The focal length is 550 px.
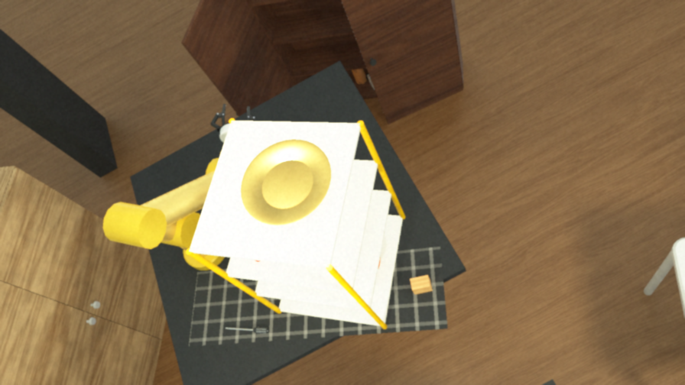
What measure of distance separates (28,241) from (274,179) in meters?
1.168

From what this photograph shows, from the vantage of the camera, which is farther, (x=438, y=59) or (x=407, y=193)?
(x=438, y=59)

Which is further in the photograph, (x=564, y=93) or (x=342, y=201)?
(x=564, y=93)

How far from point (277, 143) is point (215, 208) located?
0.171 metres

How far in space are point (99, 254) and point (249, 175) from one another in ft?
4.287

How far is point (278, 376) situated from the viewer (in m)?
2.203

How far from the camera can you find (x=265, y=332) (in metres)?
1.377

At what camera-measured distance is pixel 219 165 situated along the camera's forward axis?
1.087 m

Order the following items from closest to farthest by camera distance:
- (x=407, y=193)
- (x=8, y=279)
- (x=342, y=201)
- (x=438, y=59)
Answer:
(x=342, y=201), (x=407, y=193), (x=8, y=279), (x=438, y=59)

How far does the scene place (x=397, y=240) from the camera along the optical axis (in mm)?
1390

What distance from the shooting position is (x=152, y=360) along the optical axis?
2.345 meters

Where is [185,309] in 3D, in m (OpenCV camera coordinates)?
(-0.424, 0.316, 1.481)

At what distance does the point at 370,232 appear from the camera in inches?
49.52

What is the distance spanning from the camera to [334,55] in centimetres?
254.4

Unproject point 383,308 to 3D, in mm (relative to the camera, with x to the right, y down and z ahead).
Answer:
(99, 279, 1323)

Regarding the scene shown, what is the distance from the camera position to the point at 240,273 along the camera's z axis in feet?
3.726

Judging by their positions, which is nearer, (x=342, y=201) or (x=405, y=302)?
(x=342, y=201)

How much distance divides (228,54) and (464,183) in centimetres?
110.0

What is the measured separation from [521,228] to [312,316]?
115.0cm

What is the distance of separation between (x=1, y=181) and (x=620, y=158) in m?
2.246

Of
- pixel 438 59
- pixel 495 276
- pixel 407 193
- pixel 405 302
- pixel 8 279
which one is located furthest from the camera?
pixel 438 59

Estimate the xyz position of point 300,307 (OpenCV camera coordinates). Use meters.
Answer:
(-0.105, 0.290, 1.383)

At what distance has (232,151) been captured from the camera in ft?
3.588
